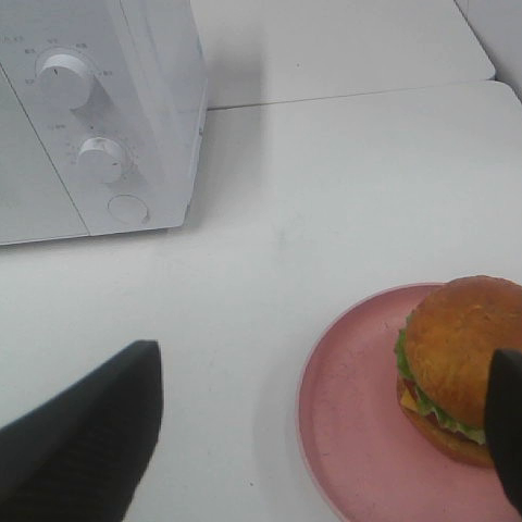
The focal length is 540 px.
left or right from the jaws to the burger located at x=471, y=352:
right
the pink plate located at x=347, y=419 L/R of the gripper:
right
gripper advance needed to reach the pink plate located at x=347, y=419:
0.22 meters
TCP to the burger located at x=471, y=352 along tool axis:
0.17 meters
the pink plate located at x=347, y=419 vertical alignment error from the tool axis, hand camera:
0.19 meters down
